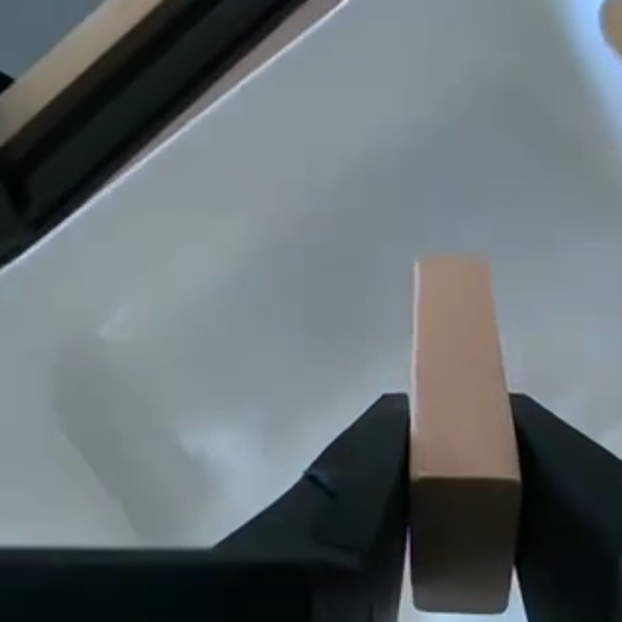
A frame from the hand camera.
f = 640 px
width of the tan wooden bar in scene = 0.6 inches
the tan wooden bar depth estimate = 3.8 inches
